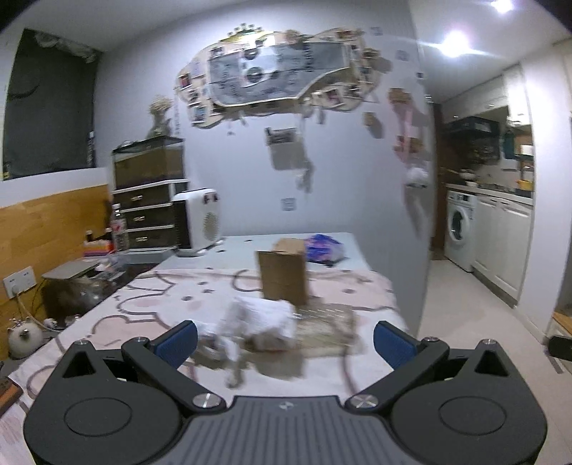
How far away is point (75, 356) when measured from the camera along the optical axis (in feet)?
0.227

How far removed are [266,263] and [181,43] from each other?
1339 millimetres

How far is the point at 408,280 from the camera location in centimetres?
123.8

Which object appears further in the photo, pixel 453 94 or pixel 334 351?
pixel 453 94

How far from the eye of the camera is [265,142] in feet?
3.662

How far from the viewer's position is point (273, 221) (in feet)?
4.032

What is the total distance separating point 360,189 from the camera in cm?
112.9

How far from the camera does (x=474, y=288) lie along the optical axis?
2088mm

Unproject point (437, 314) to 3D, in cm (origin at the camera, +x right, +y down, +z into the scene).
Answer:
(116.7, 40.4, 179.4)

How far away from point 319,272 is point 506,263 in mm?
2074

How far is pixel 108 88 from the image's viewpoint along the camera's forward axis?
1068mm

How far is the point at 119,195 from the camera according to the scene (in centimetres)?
102.5

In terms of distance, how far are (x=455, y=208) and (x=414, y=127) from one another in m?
2.079

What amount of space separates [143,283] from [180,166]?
0.665 m

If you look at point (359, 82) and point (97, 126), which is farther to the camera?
point (97, 126)

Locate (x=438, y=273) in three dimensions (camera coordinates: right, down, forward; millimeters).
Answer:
(1619, 121, 2512)

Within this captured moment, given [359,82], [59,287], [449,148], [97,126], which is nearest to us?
[59,287]

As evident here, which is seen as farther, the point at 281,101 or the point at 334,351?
the point at 281,101

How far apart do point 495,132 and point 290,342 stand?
127.09 inches

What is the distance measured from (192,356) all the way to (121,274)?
2.491 feet

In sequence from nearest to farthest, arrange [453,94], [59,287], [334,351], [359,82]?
[334,351] → [59,287] → [359,82] → [453,94]

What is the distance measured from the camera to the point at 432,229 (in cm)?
114.0

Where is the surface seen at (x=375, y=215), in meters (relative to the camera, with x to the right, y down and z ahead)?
(0.410, -0.212, 1.157)
